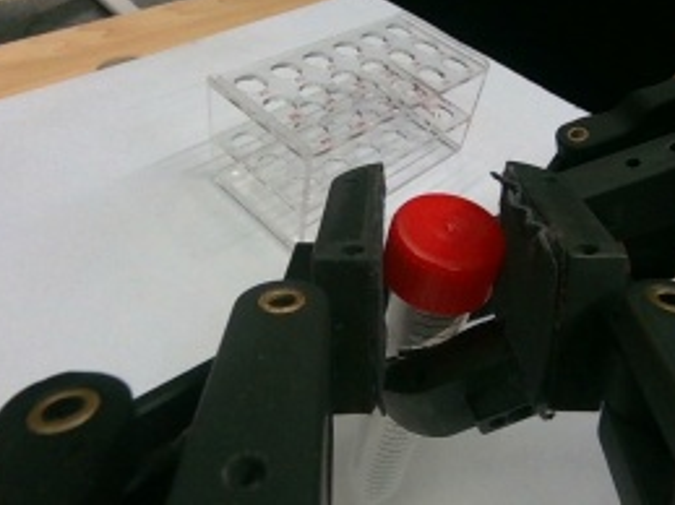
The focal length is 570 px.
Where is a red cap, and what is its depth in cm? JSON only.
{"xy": [439, 259], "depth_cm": 9.5}
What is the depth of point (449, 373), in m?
0.107
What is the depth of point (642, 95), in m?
0.143
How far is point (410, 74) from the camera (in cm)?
34.0
